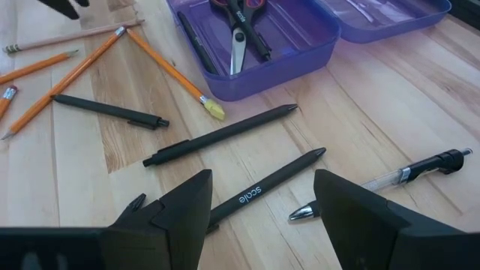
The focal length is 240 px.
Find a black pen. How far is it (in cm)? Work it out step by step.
Position in the image: (184, 147)
Opposite edges: (143, 163), (295, 105)
Span in pixels = sqrt((295 - 143)^2 + (163 - 105)^2) = 163 px
True span ≈ 14.4 cm
Depth = focal length * true span / span in pixels = 240 * 14.4 / 163 = 21.2 cm
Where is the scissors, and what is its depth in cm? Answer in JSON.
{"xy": [238, 41], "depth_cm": 27.7}
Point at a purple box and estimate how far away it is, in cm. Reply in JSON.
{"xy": [301, 25], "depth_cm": 28.2}
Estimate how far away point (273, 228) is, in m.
0.18
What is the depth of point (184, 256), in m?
0.07
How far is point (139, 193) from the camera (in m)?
0.20
